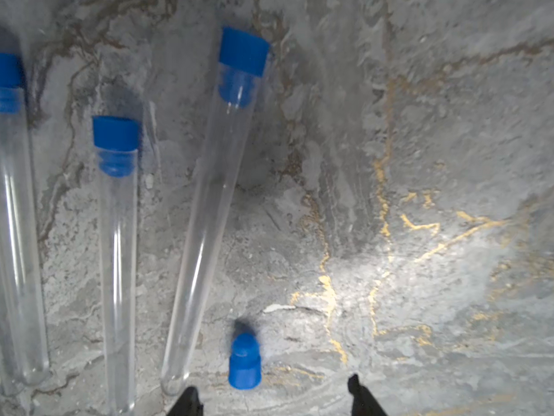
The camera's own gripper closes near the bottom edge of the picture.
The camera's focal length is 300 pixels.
**Question:** I'm teleoperating. How do I nudge the gripper in its own frame to get to the bare tube located at x=244, y=49 (centimeters)?
**Answer:** left: 1.4; up: 9.4; forward: 5.9

**Question:** If I'm looking through this camera, how far away is the blue stopper located at x=244, y=363 (centimeters)?
**Answer:** 14.6

**Question:** left or right of the jaws: the blue stopper located at x=244, y=363
**Answer:** left

